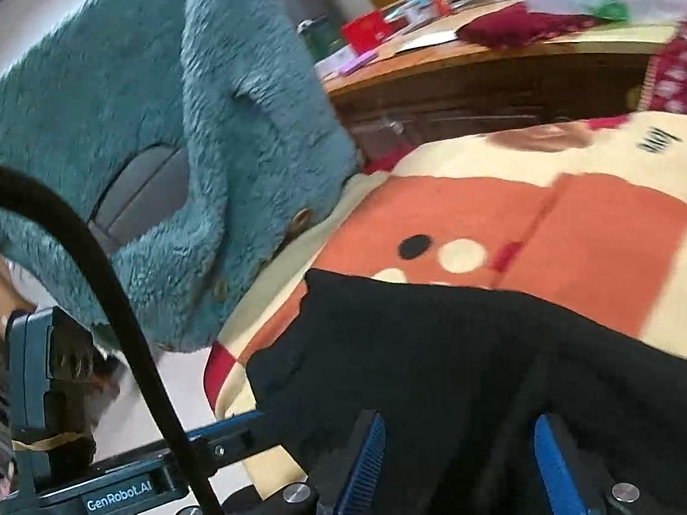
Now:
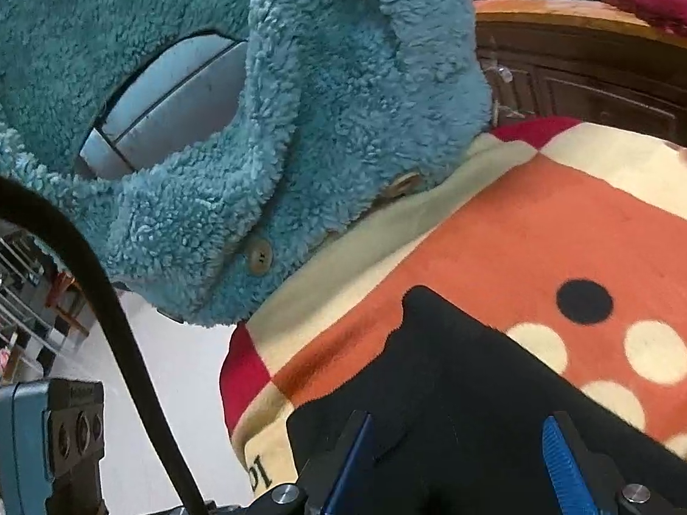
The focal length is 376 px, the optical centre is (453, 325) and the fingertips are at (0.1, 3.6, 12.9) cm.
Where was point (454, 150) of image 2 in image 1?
[329, 188]
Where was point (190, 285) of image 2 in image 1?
[175, 311]
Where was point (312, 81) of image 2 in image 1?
[232, 165]
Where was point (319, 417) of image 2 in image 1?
[261, 361]
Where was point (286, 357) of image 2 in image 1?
[244, 344]
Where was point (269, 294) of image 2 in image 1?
[230, 314]
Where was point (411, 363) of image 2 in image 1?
[312, 307]
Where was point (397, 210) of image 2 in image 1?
[303, 238]
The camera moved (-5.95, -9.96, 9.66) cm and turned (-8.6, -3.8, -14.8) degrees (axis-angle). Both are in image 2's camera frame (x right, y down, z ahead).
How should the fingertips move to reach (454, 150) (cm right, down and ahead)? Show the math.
Same point in image 1: (329, 188)
Lens distortion: too large to triangulate
Depth by eye ≈ 25.1 cm
Right of the camera ≈ 0.0 cm
Down from the camera ≈ -12.7 cm
Offset = (right, down, depth) − fingertips = (0.0, -12.7, 25.1) − (0.1, 3.6, 12.9) = (-0.1, -16.3, 12.2) cm
Would the fingertips close on that exact spot? no
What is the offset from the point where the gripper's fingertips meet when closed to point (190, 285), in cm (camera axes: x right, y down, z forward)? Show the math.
Same point in image 1: (175, 311)
Lens distortion: too large to triangulate
Depth by eye ≈ 21.3 cm
Right of the camera ≈ -18.3 cm
Down from the camera ≈ -2.8 cm
Offset = (right, down, depth) − fingertips = (-18.3, -2.8, 21.3) − (0.1, 3.6, 12.9) = (-18.4, -6.4, 8.4) cm
Would the fingertips close on that exact spot? no
